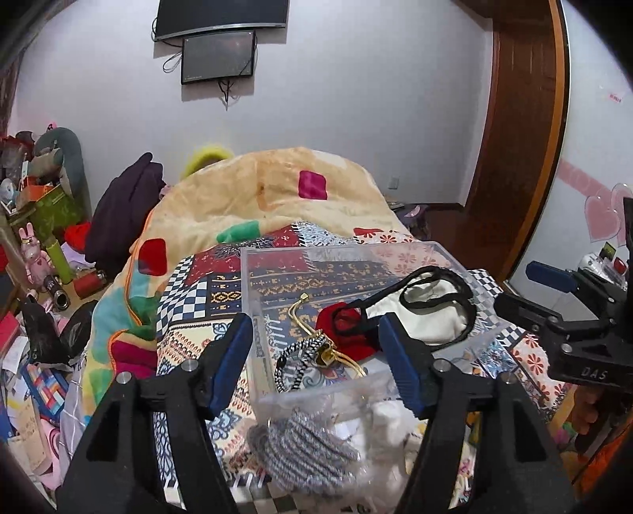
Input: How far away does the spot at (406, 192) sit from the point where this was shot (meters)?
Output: 1.83 meters
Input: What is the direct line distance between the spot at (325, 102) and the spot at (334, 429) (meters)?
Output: 1.52 meters
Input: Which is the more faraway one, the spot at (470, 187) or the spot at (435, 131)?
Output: the spot at (470, 187)
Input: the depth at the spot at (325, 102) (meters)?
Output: 1.26 meters
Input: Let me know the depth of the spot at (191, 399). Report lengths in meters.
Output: 0.06 meters
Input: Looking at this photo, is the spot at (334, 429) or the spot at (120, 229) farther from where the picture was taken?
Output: the spot at (120, 229)
